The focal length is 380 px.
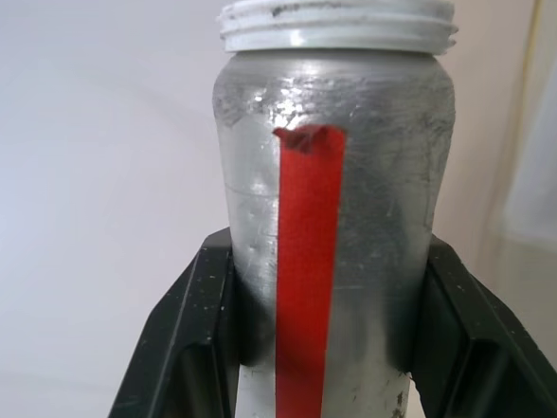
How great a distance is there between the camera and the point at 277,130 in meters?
0.059

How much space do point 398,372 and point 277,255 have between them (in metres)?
0.039

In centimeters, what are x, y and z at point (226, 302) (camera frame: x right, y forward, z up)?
(-0.9, 6.5, -1.6)

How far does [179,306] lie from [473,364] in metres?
0.050

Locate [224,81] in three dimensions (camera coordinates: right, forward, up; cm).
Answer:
(-1.0, 6.6, 2.3)

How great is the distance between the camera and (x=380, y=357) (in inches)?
2.83

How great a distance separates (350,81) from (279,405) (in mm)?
62

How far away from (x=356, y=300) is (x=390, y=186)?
2.1cm

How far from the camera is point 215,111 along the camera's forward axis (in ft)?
0.228

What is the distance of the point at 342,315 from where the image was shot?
6.5 cm

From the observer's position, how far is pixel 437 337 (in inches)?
2.63

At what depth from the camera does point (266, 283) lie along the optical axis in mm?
66

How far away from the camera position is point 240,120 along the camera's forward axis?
0.062m

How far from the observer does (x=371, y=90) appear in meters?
0.056

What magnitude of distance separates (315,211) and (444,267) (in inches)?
1.23

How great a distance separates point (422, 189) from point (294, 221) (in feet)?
0.074

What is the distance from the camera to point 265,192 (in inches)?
2.41

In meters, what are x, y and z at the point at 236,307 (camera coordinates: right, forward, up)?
(-0.008, 0.075, -0.020)
